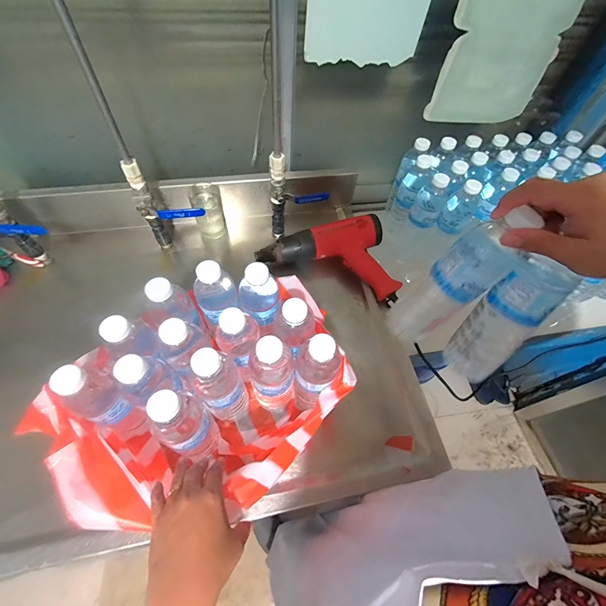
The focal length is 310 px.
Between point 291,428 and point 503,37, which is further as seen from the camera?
point 503,37

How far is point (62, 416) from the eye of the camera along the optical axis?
1.195 ft

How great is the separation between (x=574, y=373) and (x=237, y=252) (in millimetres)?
1302

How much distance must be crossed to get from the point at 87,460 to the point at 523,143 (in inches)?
38.47

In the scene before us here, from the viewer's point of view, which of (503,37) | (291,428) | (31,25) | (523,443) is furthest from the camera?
(523,443)

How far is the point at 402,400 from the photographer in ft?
1.780

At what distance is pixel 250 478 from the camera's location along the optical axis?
360 mm

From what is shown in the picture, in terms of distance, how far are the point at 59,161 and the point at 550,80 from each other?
1331mm

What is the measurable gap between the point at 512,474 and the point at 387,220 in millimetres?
599

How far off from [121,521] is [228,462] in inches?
6.40

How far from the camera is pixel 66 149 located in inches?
26.20

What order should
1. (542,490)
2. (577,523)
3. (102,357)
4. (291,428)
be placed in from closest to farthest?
(577,523) → (542,490) → (102,357) → (291,428)

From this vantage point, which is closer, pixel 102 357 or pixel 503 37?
pixel 102 357

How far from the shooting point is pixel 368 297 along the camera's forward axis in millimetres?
648

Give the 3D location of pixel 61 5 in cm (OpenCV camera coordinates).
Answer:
(-27.6, -33.9, 35.4)

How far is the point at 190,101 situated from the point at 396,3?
0.400 m

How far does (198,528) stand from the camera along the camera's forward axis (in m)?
0.289

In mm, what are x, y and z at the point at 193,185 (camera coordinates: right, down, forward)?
(-229, -246, 649)

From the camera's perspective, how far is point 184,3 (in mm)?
628

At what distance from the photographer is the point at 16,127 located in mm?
610

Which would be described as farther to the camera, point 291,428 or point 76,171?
point 76,171

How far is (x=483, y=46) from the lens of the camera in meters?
0.572

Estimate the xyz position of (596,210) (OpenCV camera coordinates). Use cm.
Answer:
(22.7, -7.2, 24.0)
